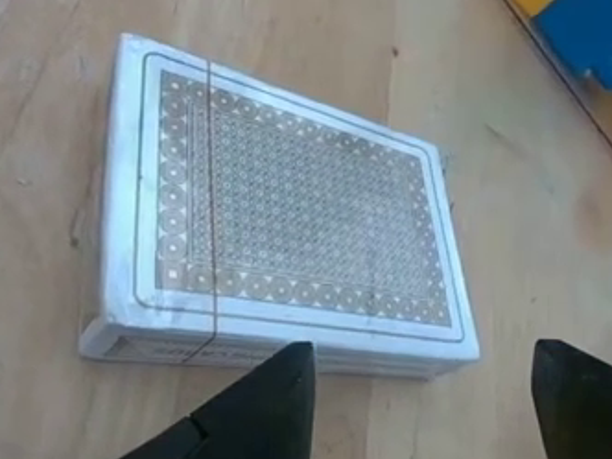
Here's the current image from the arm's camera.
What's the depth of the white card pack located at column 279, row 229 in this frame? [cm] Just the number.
13.1
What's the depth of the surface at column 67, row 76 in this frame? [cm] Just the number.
14.1
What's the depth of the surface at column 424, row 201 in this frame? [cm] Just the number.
16.1
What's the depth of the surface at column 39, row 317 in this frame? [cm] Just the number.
11.4
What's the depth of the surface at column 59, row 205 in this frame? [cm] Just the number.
12.6
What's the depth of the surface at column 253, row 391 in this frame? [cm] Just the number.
8.2
